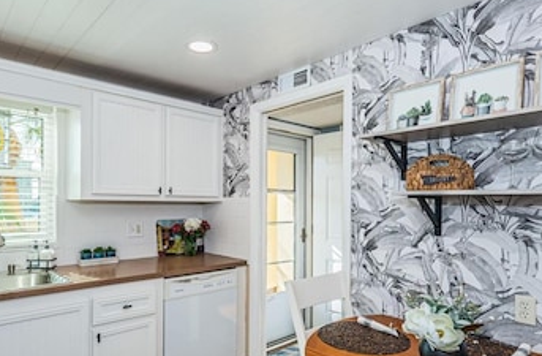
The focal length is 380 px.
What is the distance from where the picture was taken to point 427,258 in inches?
78.8

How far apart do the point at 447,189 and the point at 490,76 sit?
529 millimetres

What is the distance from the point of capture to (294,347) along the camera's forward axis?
3.62m

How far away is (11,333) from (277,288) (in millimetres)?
2432

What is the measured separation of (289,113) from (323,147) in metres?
0.84

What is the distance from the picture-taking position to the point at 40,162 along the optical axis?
2.59m

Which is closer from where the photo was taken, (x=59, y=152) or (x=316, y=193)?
(x=59, y=152)

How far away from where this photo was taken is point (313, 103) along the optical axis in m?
2.81

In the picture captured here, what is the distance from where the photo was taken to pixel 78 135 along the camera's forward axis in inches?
98.6

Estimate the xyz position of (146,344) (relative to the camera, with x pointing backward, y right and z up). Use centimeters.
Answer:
(-234, -84, -111)

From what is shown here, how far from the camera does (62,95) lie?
95.0 inches

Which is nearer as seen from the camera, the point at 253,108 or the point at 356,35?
the point at 356,35

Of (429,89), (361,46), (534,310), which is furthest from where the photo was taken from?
(361,46)

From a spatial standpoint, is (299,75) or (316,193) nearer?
(299,75)

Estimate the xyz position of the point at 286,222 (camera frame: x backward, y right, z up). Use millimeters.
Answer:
(-3885, 143, -480)

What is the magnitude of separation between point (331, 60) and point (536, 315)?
1817 mm

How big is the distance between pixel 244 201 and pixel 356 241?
3.46ft

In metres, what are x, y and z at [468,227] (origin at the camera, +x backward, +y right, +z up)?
(-1.89, 0.95, -0.25)

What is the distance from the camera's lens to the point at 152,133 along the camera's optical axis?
2.85 m

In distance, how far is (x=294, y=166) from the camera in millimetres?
4013

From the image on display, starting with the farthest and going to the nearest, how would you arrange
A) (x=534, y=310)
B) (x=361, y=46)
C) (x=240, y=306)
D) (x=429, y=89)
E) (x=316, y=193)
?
(x=316, y=193)
(x=240, y=306)
(x=361, y=46)
(x=429, y=89)
(x=534, y=310)

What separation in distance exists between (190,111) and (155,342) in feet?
5.88

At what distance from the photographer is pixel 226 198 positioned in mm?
3210
